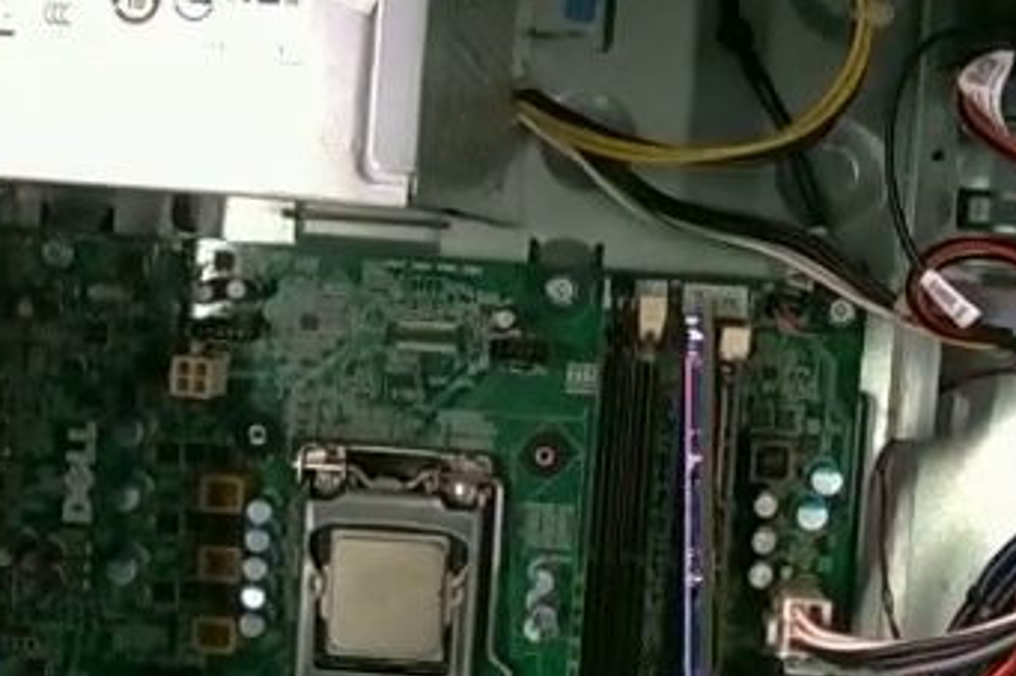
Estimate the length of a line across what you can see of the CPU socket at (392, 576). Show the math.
Actual span ≈ 4.6 cm
Opposite edges: (305, 576), (487, 576)
Apparent span = 487 − 305 = 182 px
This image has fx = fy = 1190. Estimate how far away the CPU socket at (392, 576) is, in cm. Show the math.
Depth = focal length × actual span ÷ apparent span = 1190 × 4.6 ÷ 182 = 30.1 cm
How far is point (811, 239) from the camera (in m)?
0.30
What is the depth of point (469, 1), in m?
0.20
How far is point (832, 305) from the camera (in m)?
0.30
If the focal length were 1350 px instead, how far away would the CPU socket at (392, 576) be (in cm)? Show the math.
Depth = focal length × actual span ÷ apparent span = 1350 × 4.6 ÷ 182 = 34.1 cm
